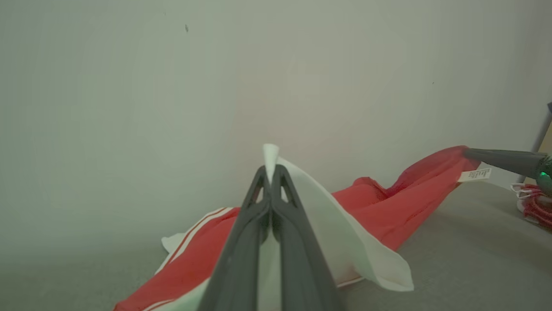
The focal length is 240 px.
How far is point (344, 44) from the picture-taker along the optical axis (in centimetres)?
44.4

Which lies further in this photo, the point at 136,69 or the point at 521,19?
the point at 521,19

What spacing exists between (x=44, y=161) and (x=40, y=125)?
1.93 inches

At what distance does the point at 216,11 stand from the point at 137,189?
0.29 metres

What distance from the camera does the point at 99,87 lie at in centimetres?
29.7

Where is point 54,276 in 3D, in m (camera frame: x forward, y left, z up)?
(0.212, 0.224, -0.122)

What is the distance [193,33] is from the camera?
331 millimetres

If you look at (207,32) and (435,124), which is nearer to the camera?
(207,32)

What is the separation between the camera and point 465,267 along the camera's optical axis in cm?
26.8

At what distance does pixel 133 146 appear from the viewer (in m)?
0.34

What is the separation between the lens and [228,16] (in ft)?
1.13

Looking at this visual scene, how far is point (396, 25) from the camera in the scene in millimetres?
483

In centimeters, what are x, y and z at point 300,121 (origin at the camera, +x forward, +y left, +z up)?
(45.2, -4.6, 6.5)

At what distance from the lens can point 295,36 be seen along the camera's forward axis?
1.308 ft

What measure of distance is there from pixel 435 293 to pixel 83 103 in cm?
46.6

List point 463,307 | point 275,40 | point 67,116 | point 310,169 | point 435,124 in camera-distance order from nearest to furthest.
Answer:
1. point 463,307
2. point 67,116
3. point 275,40
4. point 310,169
5. point 435,124

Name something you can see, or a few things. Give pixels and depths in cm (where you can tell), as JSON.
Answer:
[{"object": "pale wall", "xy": [151, 103], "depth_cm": 33.1}, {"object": "small white label", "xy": [475, 175]}, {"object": "grey fabric worktop", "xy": [480, 272], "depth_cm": 26.1}, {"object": "garment", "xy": [393, 209]}]

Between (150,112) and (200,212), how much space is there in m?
0.19
